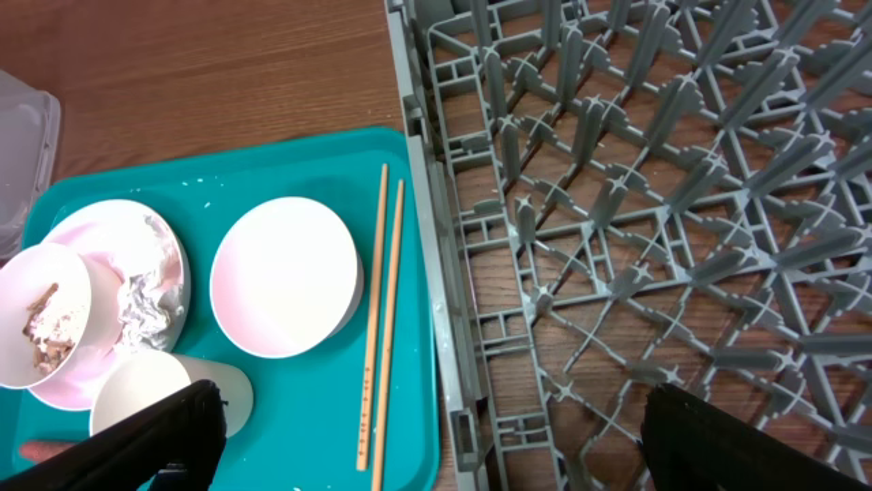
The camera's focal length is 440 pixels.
The bowl at pixel (286, 281) stays put; if you carried the dish rack at pixel (641, 131) there, would you move it right or left across the image?
left
For the bowl at pixel (286, 281) to reach the dish rack at pixel (641, 131), which vertical direction in the image does it need to move?
up
